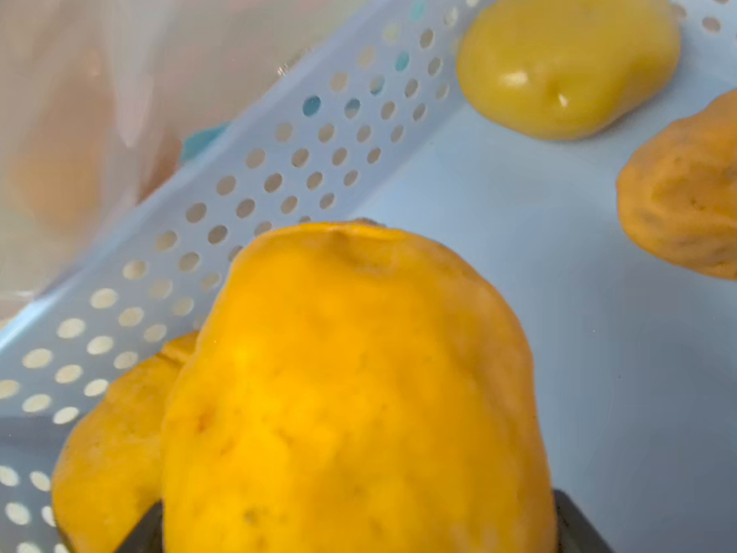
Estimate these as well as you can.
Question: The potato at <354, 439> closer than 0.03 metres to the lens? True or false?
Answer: False.

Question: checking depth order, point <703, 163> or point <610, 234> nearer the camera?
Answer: Point <703, 163>.

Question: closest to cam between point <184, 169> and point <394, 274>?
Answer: Point <394, 274>.

